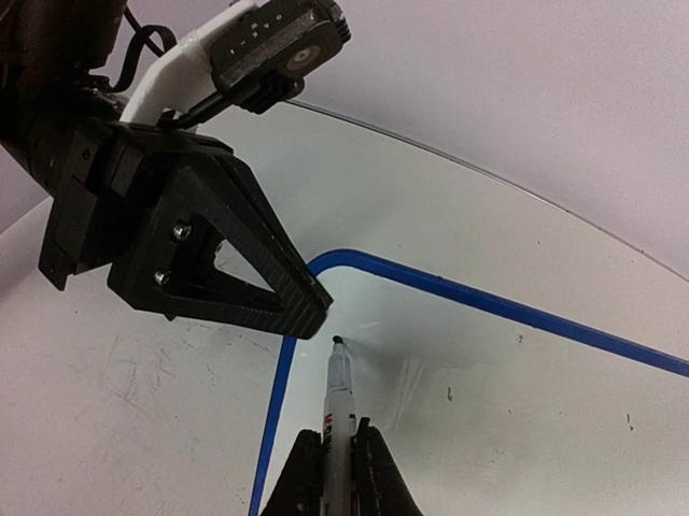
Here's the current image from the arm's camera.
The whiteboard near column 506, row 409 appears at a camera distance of 5.3 inches.
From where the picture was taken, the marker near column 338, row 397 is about 4.3 inches away.
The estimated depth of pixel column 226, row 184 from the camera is 5.2 inches.
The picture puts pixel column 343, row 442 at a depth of 3.5 inches.
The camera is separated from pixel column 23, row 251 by 15.0 inches.
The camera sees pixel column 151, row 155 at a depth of 4.2 inches.
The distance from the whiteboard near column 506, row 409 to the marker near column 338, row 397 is 3.0 inches.
